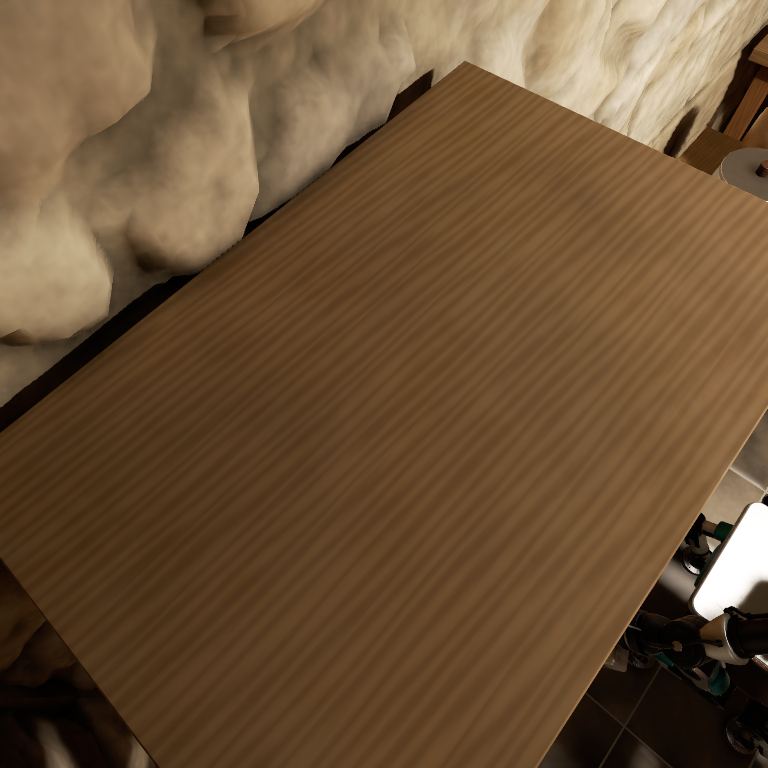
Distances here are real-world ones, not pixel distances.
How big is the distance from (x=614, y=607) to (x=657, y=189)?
1.314 ft

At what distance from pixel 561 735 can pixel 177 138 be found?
193.9 centimetres

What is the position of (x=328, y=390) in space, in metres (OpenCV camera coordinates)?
(-0.046, 0.005, 0.464)

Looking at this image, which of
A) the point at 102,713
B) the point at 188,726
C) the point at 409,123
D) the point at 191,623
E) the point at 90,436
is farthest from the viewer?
the point at 102,713

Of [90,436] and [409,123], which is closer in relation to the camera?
[90,436]

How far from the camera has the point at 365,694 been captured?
0.36m

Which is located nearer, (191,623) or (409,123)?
(191,623)

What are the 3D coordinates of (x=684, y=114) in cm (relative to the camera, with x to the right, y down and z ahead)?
(97.5, -87.4, 180.9)

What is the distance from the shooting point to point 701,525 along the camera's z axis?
1.76m

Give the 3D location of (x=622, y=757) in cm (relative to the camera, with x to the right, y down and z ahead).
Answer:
(72.1, 112.9, 168.5)

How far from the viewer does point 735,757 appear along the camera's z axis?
167.1 centimetres

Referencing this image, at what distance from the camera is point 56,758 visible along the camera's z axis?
0.72m

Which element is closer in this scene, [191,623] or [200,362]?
[191,623]

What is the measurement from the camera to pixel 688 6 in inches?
46.23

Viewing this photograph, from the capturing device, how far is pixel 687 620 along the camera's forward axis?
34.31 inches

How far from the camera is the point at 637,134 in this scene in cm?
152.0

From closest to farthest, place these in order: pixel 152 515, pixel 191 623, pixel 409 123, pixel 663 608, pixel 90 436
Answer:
pixel 191 623
pixel 152 515
pixel 90 436
pixel 409 123
pixel 663 608

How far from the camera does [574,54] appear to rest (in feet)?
2.91

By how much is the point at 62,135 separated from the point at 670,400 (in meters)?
0.48

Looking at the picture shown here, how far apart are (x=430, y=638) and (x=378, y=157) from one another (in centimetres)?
46.6

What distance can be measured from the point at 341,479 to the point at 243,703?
0.16m

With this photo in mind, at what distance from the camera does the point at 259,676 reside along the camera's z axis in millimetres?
368

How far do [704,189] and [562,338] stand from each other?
23.3 centimetres
